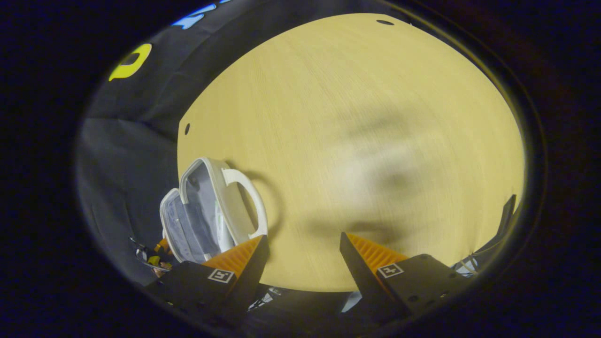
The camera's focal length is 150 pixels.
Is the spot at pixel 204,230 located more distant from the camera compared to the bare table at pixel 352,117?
Yep.

